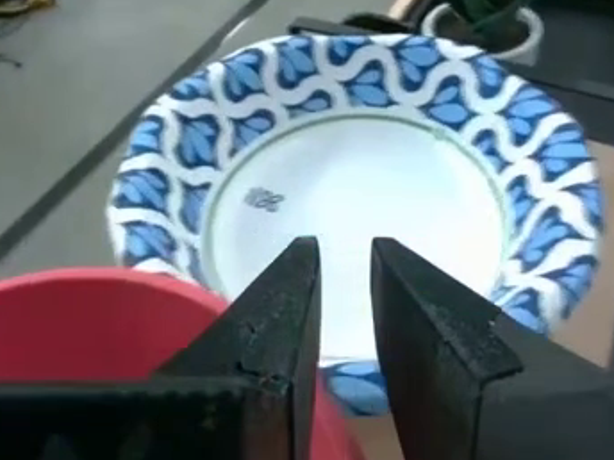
**how far ahead of the gripper tips is the small label @ (261, 198) along its axis
Answer in a sentence.**
Moving straight along its axis, the tool tip reaches the level of the small label @ (261, 198) after 15.4 centimetres.

**Is the white pot @ (523, 56) found on the right side of the jaws from the camera's view?**
yes

**How far off is the blue-patterned white bowl @ (345, 139) from the hand's fingertips? Reply in plain English.**
Distance from the fingertips to the blue-patterned white bowl @ (345, 139): 18.3 centimetres.

**What lateral offset do the fingertips have to make up to be aligned with the small label @ (261, 198)? Answer in a sentence.**
Centering the tool tip on the small label @ (261, 198) calls for a sideways translation of 2.5 centimetres to the left.

